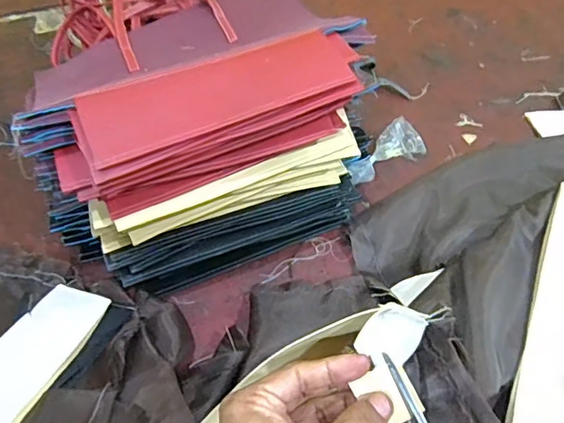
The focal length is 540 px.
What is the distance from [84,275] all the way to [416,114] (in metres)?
0.607

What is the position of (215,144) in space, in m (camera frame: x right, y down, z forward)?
(-0.076, -0.077, 0.609)

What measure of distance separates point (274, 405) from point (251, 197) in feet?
1.299

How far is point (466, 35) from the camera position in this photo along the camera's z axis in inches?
44.40

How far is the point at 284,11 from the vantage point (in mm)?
807

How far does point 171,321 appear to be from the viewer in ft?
2.168

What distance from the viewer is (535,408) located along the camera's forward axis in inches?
19.87

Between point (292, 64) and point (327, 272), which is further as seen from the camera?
point (327, 272)

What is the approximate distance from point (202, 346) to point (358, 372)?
378mm

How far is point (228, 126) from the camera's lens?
23.93 inches

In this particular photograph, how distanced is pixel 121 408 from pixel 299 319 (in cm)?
21.9

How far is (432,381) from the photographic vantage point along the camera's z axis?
48.0cm

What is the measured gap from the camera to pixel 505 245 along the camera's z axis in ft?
2.063

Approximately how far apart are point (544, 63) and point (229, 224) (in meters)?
0.762

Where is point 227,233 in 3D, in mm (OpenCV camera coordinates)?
(-72, 28, 700)

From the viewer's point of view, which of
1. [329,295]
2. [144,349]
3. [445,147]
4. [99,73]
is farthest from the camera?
[445,147]

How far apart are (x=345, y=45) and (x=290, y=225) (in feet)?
0.805

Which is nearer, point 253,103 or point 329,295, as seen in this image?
point 253,103

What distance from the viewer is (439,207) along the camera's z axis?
76.9 cm

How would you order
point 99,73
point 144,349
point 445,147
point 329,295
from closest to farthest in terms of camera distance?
point 144,349 → point 329,295 → point 99,73 → point 445,147

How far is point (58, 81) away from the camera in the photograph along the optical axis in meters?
0.759

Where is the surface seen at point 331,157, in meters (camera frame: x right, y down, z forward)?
(0.062, -0.069, 0.671)

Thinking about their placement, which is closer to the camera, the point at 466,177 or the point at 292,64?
the point at 292,64
